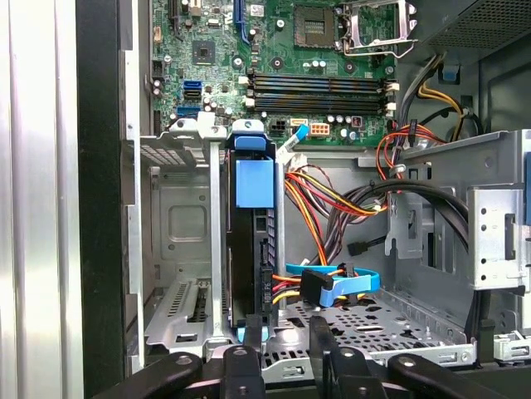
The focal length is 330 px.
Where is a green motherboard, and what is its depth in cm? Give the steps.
Pixel: (214, 43)
Endpoints: (152, 73), (393, 73)
Span in the image = 393 - 152 = 241 px
Real span: about 24.0 cm
Distance from the camera = focal length * real span / span in the image = 330 * 24.0 / 241 = 32.9 cm
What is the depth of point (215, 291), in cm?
18.1
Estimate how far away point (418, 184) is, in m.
0.27
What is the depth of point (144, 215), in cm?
28.7
